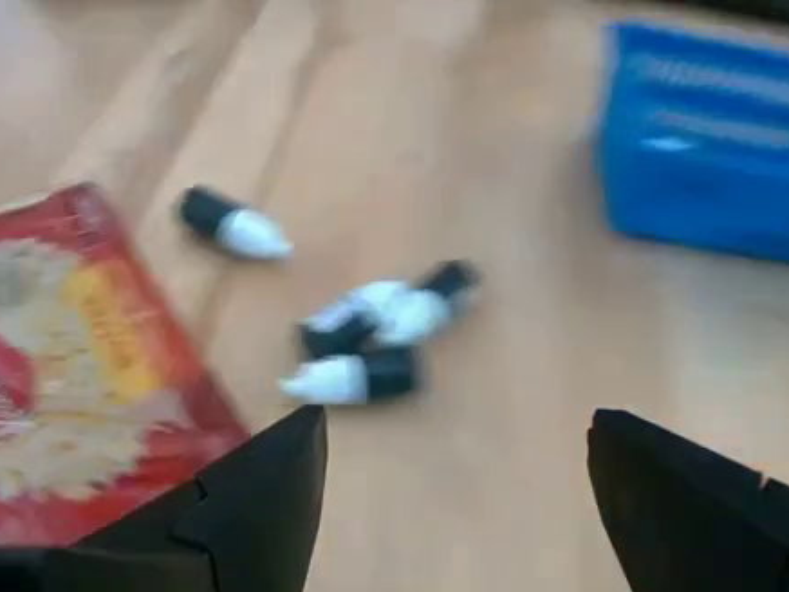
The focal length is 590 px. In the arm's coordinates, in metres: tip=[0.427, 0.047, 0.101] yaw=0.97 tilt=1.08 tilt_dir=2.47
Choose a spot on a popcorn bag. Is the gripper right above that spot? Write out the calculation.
Popcorn bag: at (24, 407)
Spot straight below the gripper: (396, 583)
Gap right in the image ~ -0.117 m
Gap up in the image ~ 0.040 m
Image right, in the arm's axes = (cos(yaw), sin(yaw)) = (cos(0.97), sin(0.97)) = (0.565, 0.825)
Image up, in the arm's axes = (-sin(yaw), cos(yaw)) = (-0.825, 0.565)
Move = gap right * image right + gap up * image up = -0.117 * (0.565, 0.825) + 0.040 * (-0.825, 0.565) = (-0.099, -0.074) m
Goal = tip + move = (0.427, 0.047) + (-0.099, -0.074) = (0.328, -0.027) m
Length of the move = sqrt((-0.099)**2 + (-0.074)**2) = 0.124 m
Lined up (within 0.02 m)? 0.124 >= 0.02, so no
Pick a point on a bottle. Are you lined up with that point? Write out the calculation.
Bottle: at (224, 222)
Spot straight below the gripper: (396, 583)
Gap right in the image ~ -0.074 m
Gap up in the image ~ 0.130 m
Image right, in the arm's axes = (cos(yaw), sin(yaw)) = (cos(0.97), sin(0.97)) = (0.565, 0.825)
Image up, in the arm's axes = (-sin(yaw), cos(yaw)) = (-0.825, 0.565)
Move = gap right * image right + gap up * image up = -0.074 * (0.565, 0.825) + 0.130 * (-0.825, 0.565) = (-0.149, 0.012) m
Goal = tip + move = (0.427, 0.047) + (-0.149, 0.012) = (0.278, 0.059) m
Length of the move = sqrt((-0.149)**2 + 0.012**2) = 0.149 m
Lined up (within 0.02 m)? 0.149 >= 0.02, so no
